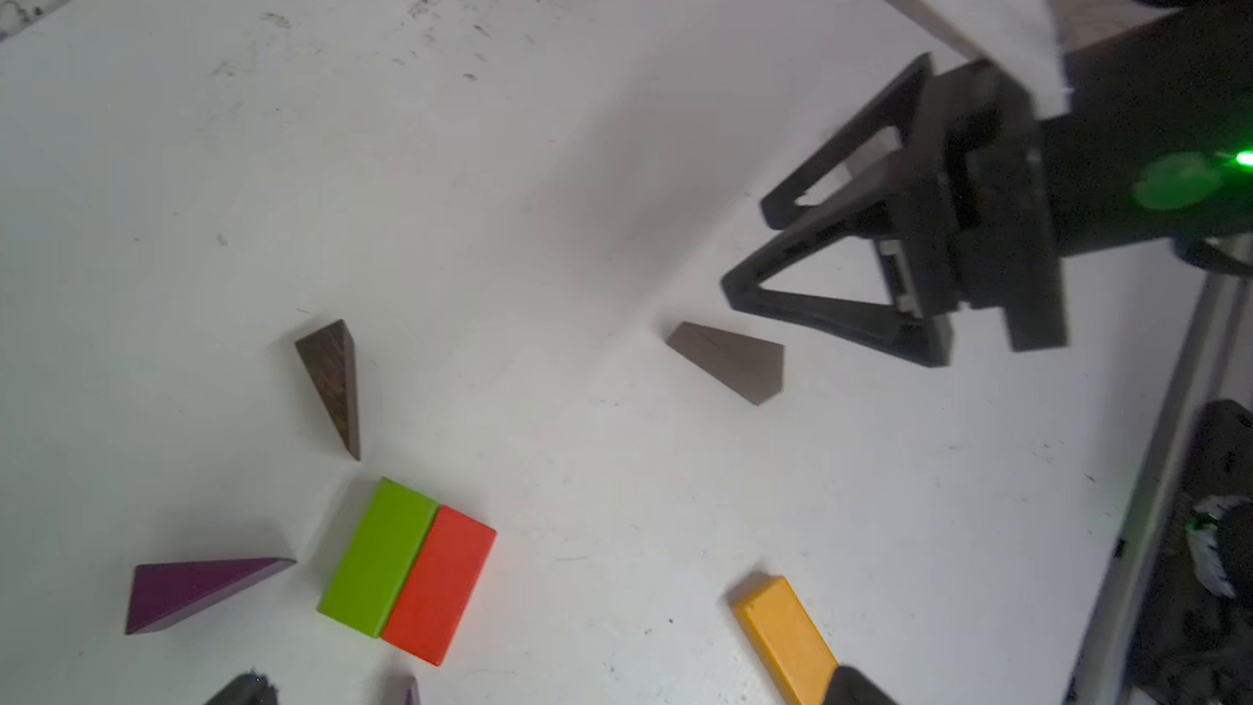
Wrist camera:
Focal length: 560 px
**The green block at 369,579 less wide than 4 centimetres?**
yes

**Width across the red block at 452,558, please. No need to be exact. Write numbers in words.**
three centimetres

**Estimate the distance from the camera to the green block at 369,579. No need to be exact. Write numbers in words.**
twenty-five centimetres

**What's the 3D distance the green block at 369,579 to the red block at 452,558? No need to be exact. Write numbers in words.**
four centimetres

